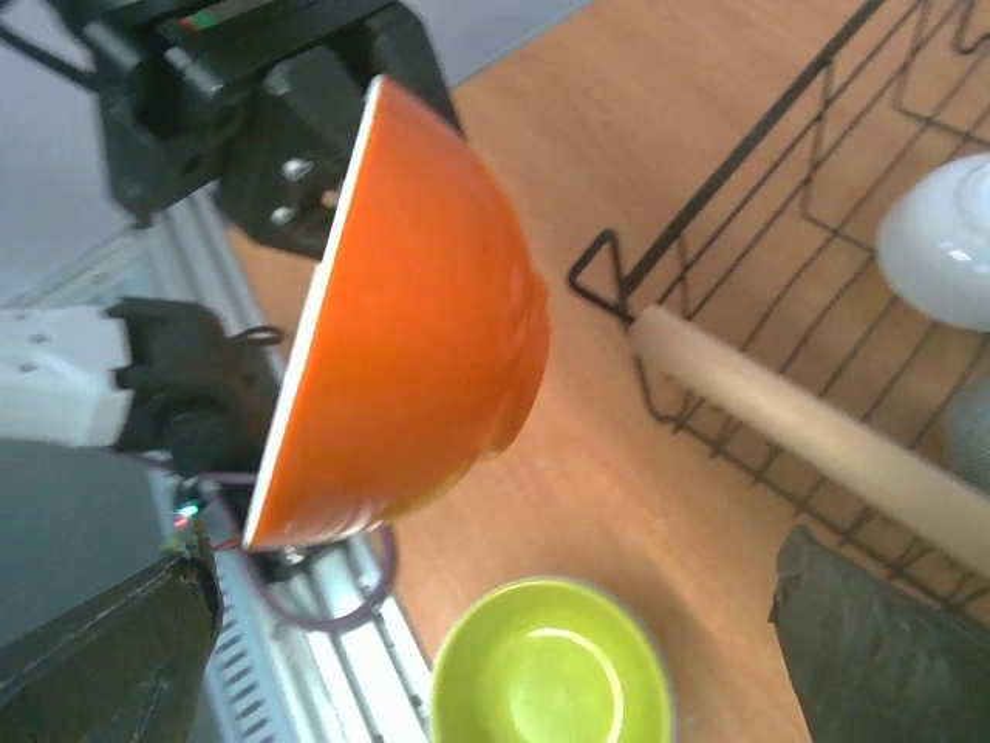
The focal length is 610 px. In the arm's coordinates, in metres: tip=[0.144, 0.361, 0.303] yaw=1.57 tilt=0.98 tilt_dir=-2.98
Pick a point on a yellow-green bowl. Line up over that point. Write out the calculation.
Yellow-green bowl: at (545, 661)
Spot straight below the gripper: (615, 666)
Gap right in the picture ≈ -0.039 m
Gap up in the picture ≈ 0.003 m
Picture right, in the arm's axes = (cos(yaw), sin(yaw)) = (cos(1.57), sin(1.57)) = (0.001, 1.000)
Picture up, in the arm's axes = (-sin(yaw), cos(yaw)) = (-1.000, 0.001)
Move = gap right × picture right + gap up × picture up = -0.039 × (0.001, 1.000) + 0.003 × (-1.000, 0.001) = (-0.003, -0.039) m
New position = tip + move = (0.144, 0.361) + (-0.003, -0.039) = (0.141, 0.322) m
Length of the move = √((-0.003)² + (-0.039)²) = 0.039 m
Already lined up (within 0.02 m)? 0.039 ≥ 0.02, so no
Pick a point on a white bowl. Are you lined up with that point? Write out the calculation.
White bowl: at (933, 239)
Spot straight below the gripper: (615, 666)
Gap right in the picture ≈ 0.205 m
Gap up in the picture ≈ 0.218 m
Picture right, in the arm's axes = (cos(yaw), sin(yaw)) = (cos(1.57), sin(1.57)) = (0.001, 1.000)
Picture up, in the arm's axes = (-sin(yaw), cos(yaw)) = (-1.000, 0.001)
Move = gap right × picture right + gap up × picture up = 0.205 × (0.001, 1.000) + 0.218 × (-1.000, 0.001) = (-0.218, 0.205) m
New position = tip + move = (0.144, 0.361) + (-0.218, 0.205) = (-0.074, 0.566) m
Length of the move = √((-0.218)² + 0.205²) = 0.299 m
Lined up (within 0.02 m)? 0.299 ≥ 0.02, so no
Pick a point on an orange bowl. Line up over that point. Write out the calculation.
Orange bowl: at (418, 359)
Spot straight below the gripper: (615, 666)
Gap right in the picture ≈ -0.013 m
Gap up in the picture ≈ 0.039 m
Picture right, in the arm's axes = (cos(yaw), sin(yaw)) = (cos(1.57), sin(1.57)) = (0.001, 1.000)
Picture up, in the arm's axes = (-sin(yaw), cos(yaw)) = (-1.000, 0.001)
Move = gap right × picture right + gap up × picture up = -0.013 × (0.001, 1.000) + 0.039 × (-1.000, 0.001) = (-0.039, -0.013) m
New position = tip + move = (0.144, 0.361) + (-0.039, -0.013) = (0.105, 0.348) m
Length of the move = √((-0.039)² + (-0.013)²) = 0.041 m
Already lined up (within 0.02 m)? 0.041 ≥ 0.02, so no
